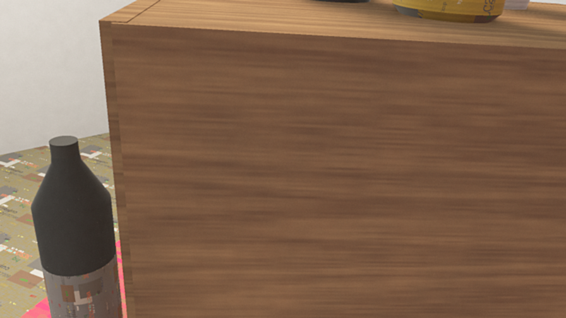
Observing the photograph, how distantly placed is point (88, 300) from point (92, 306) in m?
0.013

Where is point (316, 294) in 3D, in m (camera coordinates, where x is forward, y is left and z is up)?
(0.285, -0.021, -0.084)

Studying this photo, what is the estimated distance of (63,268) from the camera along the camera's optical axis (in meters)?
0.540

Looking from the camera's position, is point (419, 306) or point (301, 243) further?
point (419, 306)

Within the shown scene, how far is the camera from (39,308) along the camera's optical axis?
702 millimetres

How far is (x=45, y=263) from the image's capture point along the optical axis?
0.546m

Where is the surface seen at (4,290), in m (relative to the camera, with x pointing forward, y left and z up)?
(1.840, 1.113, -0.526)

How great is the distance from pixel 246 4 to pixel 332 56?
0.115 m

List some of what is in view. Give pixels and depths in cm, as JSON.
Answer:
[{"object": "bottle", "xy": [76, 237], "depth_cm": 52.6}]

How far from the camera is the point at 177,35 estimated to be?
0.213 m

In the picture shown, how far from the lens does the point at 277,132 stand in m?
0.237

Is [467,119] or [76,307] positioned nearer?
[467,119]

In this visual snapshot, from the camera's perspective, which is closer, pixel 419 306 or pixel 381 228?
pixel 381 228

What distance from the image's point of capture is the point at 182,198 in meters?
0.249

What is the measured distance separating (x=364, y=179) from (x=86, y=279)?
0.433 meters

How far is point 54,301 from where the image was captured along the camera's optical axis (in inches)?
22.32

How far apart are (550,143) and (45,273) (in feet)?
1.800

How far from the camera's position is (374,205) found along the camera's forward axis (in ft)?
0.854
